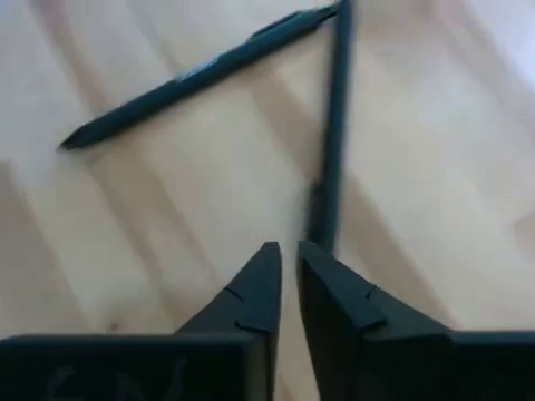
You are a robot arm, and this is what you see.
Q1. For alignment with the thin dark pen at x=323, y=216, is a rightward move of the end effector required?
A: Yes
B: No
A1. A

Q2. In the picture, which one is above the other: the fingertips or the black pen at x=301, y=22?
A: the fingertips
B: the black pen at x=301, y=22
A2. B

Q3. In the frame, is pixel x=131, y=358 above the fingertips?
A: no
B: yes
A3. A

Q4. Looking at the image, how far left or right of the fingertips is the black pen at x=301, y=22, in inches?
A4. right by 0.4 inches

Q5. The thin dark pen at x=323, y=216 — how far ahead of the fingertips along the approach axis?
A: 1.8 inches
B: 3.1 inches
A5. A

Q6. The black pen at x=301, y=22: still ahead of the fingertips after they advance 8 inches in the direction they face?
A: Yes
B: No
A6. B

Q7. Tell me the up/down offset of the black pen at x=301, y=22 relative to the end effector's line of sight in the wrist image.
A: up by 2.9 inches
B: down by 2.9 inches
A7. A

